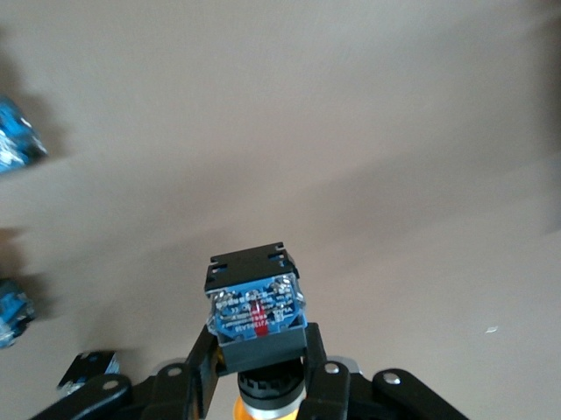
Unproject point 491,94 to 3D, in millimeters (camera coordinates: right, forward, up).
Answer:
(149, 241, 86)

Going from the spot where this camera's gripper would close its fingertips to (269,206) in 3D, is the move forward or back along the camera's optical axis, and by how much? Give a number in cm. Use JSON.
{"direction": "forward", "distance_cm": 8.8}

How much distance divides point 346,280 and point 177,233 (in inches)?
5.54

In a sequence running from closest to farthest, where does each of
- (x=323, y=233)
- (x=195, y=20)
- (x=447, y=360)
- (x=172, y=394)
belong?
1. (x=172, y=394)
2. (x=195, y=20)
3. (x=323, y=233)
4. (x=447, y=360)

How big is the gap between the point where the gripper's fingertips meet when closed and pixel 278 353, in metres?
0.04

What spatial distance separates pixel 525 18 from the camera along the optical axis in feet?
0.74

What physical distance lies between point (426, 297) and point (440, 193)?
0.317 ft

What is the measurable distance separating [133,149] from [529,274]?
34.5 centimetres

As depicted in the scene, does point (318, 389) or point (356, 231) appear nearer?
point (318, 389)

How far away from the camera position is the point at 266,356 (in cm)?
12.9

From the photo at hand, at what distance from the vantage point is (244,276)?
0.428 feet

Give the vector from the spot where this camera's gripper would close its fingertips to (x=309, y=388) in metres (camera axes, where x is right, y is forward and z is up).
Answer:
(0.018, -0.062, 0.009)

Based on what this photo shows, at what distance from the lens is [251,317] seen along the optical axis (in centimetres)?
12.5

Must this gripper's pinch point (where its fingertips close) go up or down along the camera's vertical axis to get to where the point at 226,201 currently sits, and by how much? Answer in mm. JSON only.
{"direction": "up", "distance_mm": 71}

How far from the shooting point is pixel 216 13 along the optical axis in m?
0.20

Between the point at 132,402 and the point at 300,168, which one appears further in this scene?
the point at 300,168

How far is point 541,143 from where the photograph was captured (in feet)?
0.85

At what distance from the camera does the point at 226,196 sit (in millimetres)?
245

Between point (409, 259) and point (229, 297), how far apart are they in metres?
0.20

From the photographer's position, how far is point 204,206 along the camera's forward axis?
246 millimetres

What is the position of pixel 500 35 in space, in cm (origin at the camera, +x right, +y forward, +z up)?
(14.7, 22.7, 12.1)

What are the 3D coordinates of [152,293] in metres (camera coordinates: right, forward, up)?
(-0.103, 0.267, -0.063)

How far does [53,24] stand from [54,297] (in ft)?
0.63

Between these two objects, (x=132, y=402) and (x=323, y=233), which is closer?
(x=132, y=402)

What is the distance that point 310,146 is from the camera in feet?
0.79

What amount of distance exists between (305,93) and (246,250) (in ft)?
0.41

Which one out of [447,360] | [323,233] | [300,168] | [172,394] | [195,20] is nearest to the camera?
[172,394]
